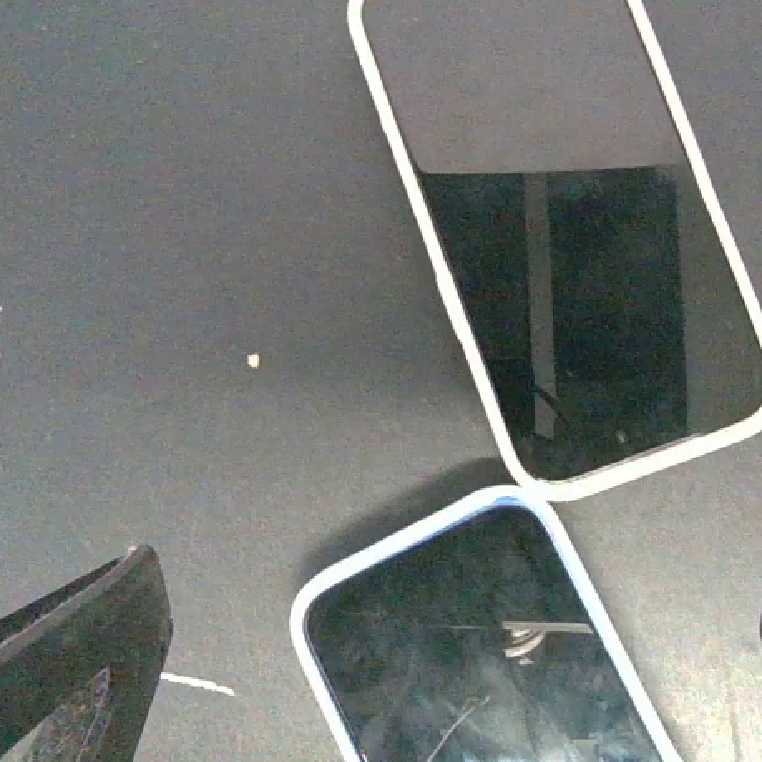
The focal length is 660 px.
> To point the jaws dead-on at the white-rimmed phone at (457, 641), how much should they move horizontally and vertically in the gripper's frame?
2 mm left, 64 mm down
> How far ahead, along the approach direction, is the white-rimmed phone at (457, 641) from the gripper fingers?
about 49 mm
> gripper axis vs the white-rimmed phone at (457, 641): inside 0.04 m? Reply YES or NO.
NO
